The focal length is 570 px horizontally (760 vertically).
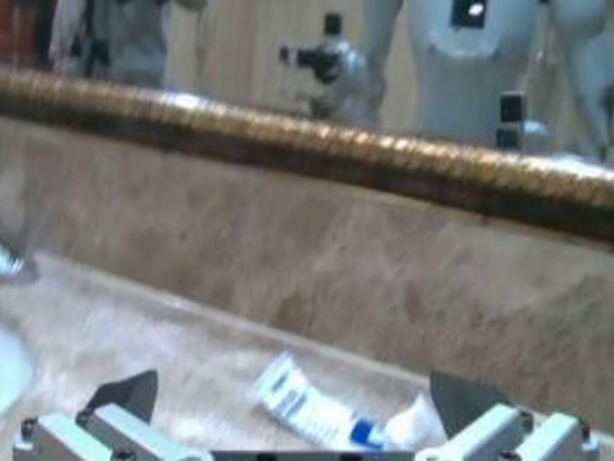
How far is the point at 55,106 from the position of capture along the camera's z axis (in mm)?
681

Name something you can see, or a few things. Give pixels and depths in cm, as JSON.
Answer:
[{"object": "packet", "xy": [312, 405], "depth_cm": 49.2}]

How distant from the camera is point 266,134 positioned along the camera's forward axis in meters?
0.591

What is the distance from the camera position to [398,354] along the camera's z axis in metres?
0.583

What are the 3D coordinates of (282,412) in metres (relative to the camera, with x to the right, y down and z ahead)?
(-0.021, 0.111, 0.472)

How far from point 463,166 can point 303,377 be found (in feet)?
0.670

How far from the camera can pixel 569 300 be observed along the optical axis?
1.736ft

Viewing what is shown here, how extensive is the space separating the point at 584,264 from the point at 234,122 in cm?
34.9

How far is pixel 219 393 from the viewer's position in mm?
498

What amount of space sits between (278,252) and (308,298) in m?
0.048

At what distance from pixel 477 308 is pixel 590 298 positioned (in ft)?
0.310

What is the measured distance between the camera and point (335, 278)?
1.955 feet

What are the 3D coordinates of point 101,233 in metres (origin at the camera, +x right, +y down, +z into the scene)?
(-0.253, 0.003, 0.685)

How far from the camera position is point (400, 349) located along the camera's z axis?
1.910 feet

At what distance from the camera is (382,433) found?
468mm
